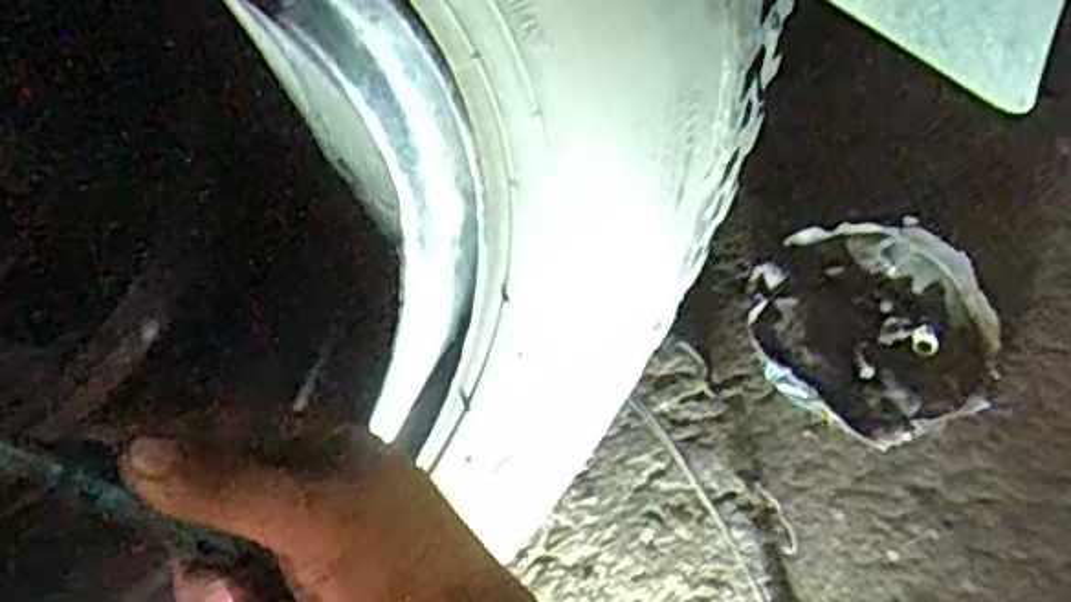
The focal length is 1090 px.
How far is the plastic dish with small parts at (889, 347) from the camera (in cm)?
80.8
